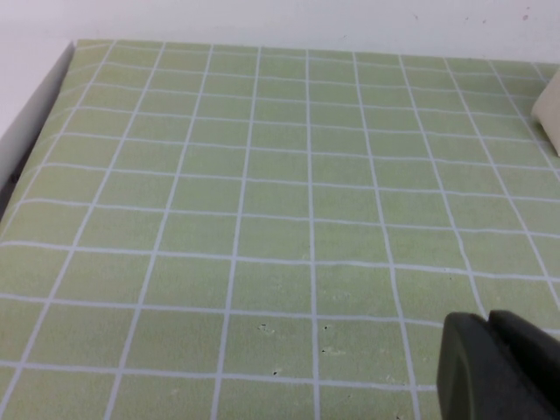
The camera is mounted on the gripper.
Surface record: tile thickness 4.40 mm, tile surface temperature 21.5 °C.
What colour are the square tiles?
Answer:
The square tiles are green.
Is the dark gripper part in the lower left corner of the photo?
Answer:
No, the dark gripper part is in the lower right corner.
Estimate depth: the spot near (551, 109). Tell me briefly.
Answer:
48.4cm from the camera.
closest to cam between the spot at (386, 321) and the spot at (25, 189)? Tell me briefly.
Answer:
The spot at (386, 321) is closest.
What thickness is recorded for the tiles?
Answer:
The recorded tile thickness is 4.40 mm.
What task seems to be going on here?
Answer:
No clear task is visible.
